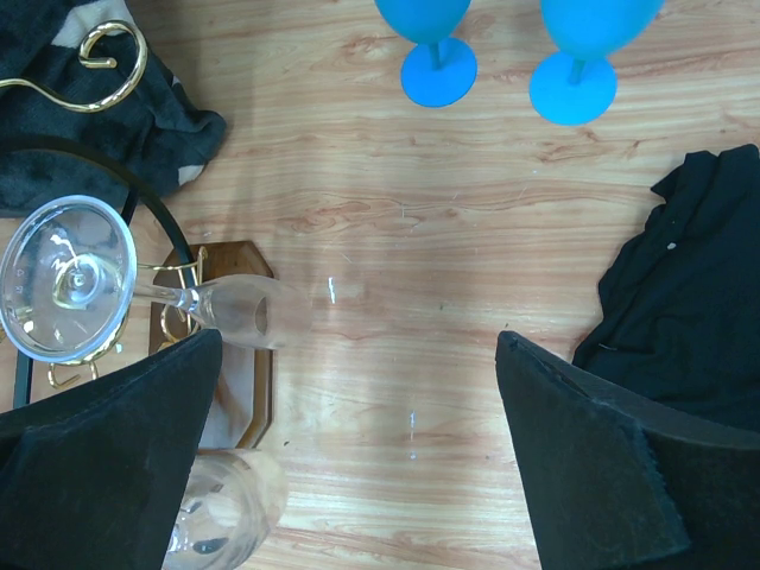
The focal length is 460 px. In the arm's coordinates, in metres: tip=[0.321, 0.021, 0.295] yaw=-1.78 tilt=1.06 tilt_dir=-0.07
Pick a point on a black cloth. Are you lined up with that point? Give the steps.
Black cloth: pixel (677, 339)
Where the gripper would land if lowered straight down: (442, 357)
Offset right in the image ≈ 0.180 m
Offset up in the image ≈ 0.012 m
Image right, in the arm's axes = (cos(yaw), sin(yaw)) = (cos(-1.78), sin(-1.78)) = (-0.208, -0.978)
Image up, in the arm's axes = (-sin(yaw), cos(yaw)) = (0.978, -0.208)
Move = offset right · image right + offset up · image up = 0.180 · (-0.208, -0.978) + 0.012 · (0.978, -0.208) = (-0.026, -0.179) m
New position = tip + move = (0.321, 0.021) + (-0.026, -0.179) = (0.295, -0.158) m
Length of the move = √((-0.026)² + (-0.179)²) = 0.181 m
Lined up (within 0.02 m)? 0.181 ≥ 0.02, so no
